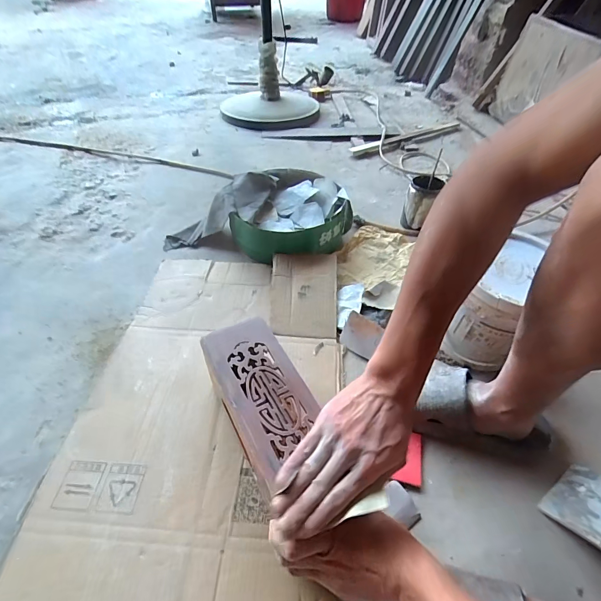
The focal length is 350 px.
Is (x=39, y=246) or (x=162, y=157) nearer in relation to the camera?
(x=39, y=246)

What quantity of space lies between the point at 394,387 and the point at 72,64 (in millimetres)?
2263

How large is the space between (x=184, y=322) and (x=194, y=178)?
54.5 centimetres

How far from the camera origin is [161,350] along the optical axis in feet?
1.989

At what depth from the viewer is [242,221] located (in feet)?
2.370

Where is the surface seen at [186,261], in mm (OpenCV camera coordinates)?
(-249, -84, 758)

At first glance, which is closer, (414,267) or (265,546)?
(414,267)

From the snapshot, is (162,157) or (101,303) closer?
(101,303)

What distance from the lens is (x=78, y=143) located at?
115.6cm

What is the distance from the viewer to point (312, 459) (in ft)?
1.136

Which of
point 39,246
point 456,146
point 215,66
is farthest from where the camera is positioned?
point 215,66

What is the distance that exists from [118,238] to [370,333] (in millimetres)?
653

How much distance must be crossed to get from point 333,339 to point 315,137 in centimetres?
86.8

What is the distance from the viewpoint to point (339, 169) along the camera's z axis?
107.7 cm

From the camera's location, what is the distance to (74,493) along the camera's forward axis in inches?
17.43

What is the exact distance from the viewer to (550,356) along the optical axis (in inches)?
13.69

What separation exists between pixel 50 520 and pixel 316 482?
34.2 cm

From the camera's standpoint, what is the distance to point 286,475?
13.62 inches

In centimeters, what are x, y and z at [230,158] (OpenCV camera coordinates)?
(-22.2, -44.7, 109.1)

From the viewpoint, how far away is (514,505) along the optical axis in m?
0.467

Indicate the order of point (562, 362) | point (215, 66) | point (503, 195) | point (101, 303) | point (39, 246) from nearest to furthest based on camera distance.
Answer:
1. point (503, 195)
2. point (562, 362)
3. point (101, 303)
4. point (39, 246)
5. point (215, 66)

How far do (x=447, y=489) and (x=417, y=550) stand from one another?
0.190 metres

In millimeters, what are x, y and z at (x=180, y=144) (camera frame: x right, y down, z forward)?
(-398, -519, 1152)
